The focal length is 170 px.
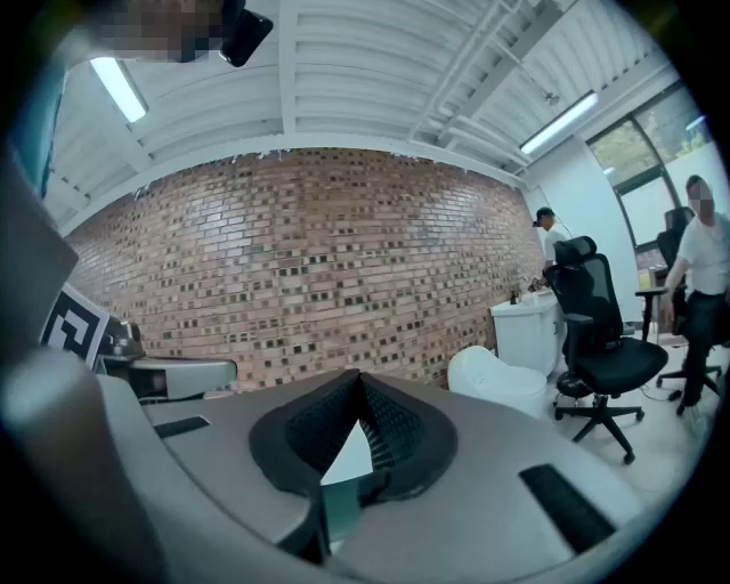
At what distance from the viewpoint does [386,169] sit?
1368mm

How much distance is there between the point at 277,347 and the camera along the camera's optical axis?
3.126ft

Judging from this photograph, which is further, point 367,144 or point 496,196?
point 496,196

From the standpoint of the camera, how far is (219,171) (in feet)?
3.277

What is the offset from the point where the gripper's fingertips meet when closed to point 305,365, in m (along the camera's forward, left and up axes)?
(0.870, 0.346, -0.445)

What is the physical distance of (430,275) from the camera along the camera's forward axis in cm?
129.5

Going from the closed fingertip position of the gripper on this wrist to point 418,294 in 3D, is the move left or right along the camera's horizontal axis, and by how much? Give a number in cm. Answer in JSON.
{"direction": "right", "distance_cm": 42.2}

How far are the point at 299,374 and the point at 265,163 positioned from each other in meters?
1.595

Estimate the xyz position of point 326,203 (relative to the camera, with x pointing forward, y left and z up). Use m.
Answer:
(1.177, 0.260, 0.600)

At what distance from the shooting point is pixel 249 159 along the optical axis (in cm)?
107.6

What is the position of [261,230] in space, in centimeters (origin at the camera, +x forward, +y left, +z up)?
(103.3, 67.6, 36.6)

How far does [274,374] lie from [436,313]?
3.970 feet

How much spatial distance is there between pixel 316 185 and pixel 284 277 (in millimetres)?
745

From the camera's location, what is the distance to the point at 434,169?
1531 millimetres

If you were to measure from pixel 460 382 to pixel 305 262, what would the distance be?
129.1 cm

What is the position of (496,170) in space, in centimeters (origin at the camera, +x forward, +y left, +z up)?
(171.2, -183.1, 156.3)

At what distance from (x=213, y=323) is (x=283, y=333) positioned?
465mm

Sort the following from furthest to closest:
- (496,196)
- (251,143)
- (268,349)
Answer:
(496,196)
(251,143)
(268,349)

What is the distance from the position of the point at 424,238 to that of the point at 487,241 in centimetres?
84.3

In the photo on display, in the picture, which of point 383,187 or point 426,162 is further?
point 426,162

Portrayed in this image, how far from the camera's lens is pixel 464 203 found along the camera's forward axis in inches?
61.15

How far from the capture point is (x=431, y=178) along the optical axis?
1.491 meters

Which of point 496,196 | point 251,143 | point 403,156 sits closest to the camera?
point 251,143

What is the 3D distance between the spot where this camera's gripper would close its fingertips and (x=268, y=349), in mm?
1059

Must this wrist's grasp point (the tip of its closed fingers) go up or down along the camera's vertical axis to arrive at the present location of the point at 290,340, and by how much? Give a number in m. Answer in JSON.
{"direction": "down", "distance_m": 0.286}

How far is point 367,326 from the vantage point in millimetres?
1113
